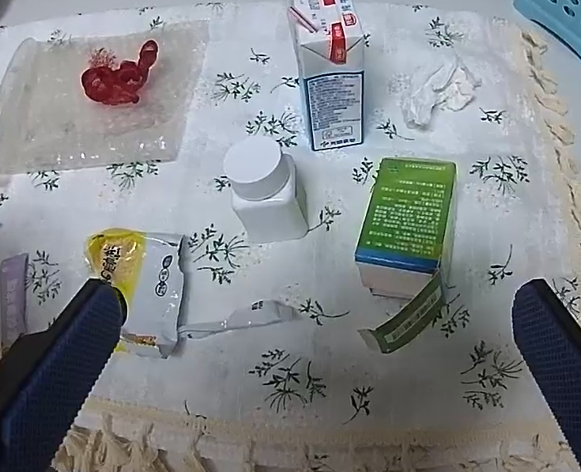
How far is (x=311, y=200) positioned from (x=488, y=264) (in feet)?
0.429

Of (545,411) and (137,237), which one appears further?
(137,237)

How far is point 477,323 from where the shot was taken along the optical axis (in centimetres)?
29.1

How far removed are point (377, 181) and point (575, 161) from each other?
0.600ft

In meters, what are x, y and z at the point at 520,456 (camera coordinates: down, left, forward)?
(0.137, -0.131, 0.246)

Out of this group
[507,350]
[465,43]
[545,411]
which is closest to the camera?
[545,411]

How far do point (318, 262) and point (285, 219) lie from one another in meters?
0.037

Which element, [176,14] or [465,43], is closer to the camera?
[465,43]

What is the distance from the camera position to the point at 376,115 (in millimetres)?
378

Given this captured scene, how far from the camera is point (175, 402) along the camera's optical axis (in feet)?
0.920

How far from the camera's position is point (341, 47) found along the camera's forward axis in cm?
28.3

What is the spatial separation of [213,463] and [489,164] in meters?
0.276

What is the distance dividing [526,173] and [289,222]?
0.178 meters

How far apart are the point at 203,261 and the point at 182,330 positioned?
51 mm

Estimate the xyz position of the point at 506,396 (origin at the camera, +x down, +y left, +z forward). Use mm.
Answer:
(101, -125, 261)

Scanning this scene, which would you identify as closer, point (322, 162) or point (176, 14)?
point (322, 162)

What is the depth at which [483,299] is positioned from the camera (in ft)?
0.973

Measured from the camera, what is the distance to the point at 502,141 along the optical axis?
0.348 m

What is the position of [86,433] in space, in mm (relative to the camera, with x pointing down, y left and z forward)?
(130, 129, 274)

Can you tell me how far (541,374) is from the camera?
93 millimetres

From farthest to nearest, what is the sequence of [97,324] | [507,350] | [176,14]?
[176,14], [507,350], [97,324]

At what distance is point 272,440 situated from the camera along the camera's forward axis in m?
0.268

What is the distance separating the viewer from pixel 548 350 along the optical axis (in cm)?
9.1
